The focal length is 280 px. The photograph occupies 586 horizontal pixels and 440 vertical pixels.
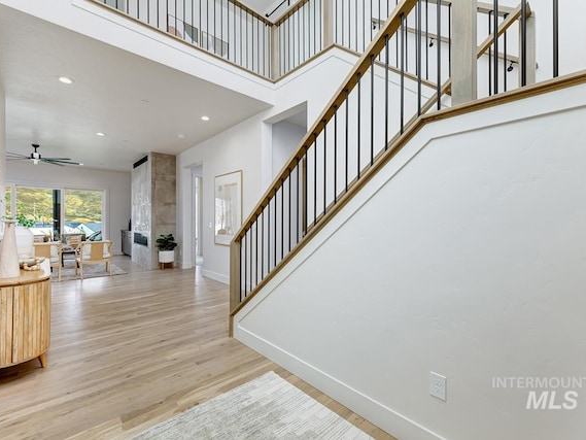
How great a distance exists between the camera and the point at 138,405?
180cm

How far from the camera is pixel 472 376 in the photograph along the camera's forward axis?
1.29m

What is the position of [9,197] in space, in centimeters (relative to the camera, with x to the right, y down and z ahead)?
(-787, -63, 767)

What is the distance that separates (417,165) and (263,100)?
3.20 metres

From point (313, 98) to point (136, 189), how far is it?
19.9ft

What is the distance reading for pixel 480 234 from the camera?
4.14ft

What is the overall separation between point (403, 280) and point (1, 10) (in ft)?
12.1

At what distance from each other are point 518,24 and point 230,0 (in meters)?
3.42

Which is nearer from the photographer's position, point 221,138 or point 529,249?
point 529,249

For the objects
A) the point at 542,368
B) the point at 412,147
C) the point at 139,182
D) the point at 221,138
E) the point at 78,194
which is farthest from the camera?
the point at 78,194

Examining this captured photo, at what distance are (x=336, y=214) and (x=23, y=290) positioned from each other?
2.35m

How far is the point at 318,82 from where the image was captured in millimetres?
3597

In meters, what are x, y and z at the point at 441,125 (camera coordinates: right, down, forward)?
(0.73, -0.46, 1.38)

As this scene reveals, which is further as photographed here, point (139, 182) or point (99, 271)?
point (139, 182)

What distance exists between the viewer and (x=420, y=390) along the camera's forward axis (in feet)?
4.79

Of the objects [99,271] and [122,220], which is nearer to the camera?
[99,271]

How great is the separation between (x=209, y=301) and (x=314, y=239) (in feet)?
8.76

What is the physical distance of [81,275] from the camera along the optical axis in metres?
5.30

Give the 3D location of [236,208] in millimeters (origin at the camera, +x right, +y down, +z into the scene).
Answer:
(-1001, -200, 4916)

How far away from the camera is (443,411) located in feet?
4.53

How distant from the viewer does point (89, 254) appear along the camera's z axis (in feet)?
18.1

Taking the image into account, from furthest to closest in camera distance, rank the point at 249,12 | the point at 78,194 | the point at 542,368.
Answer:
1. the point at 78,194
2. the point at 249,12
3. the point at 542,368

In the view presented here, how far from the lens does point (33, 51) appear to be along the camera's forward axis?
109 inches
